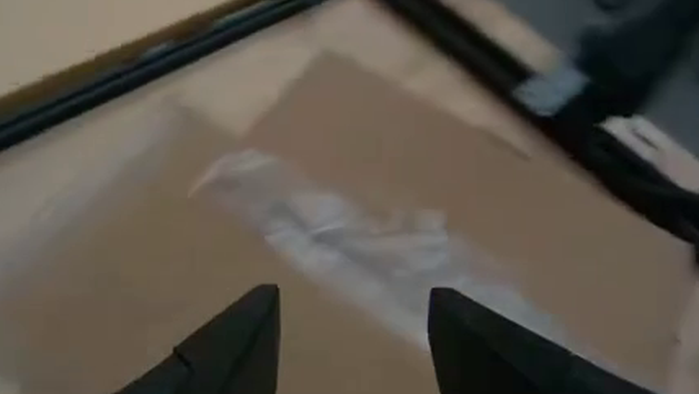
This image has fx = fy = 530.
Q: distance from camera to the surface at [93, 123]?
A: 51.9 cm
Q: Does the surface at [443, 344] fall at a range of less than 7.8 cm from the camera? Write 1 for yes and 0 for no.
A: 0
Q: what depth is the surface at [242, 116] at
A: 59.0 cm
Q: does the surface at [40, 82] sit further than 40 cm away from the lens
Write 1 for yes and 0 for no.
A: 1
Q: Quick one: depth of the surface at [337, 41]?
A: 71.5 cm
